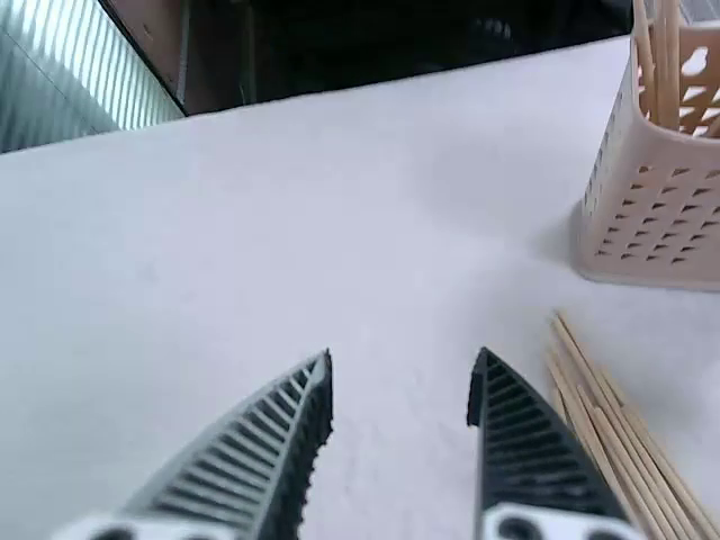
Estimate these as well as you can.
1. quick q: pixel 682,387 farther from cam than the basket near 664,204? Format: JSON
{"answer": true}
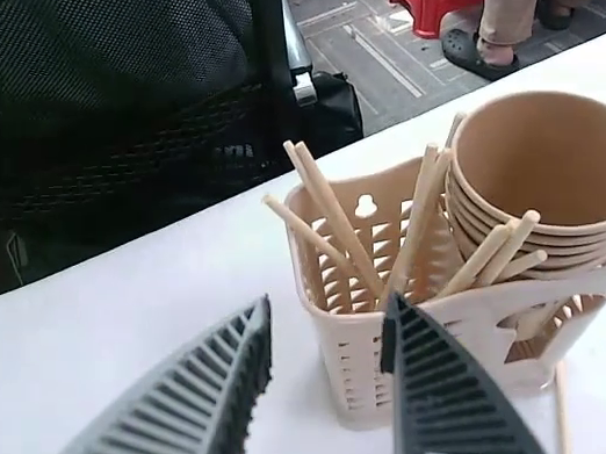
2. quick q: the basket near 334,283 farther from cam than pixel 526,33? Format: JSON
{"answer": false}
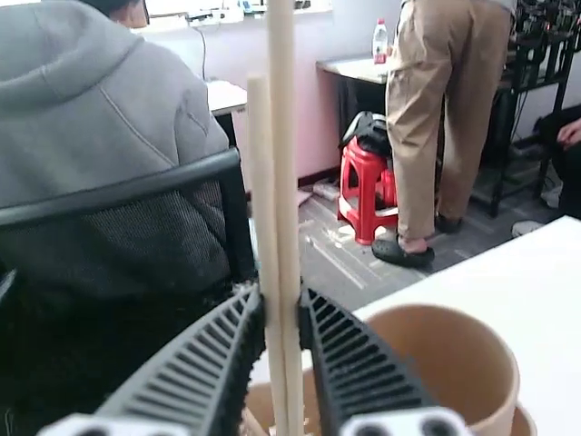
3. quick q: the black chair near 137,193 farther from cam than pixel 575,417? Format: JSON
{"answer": true}
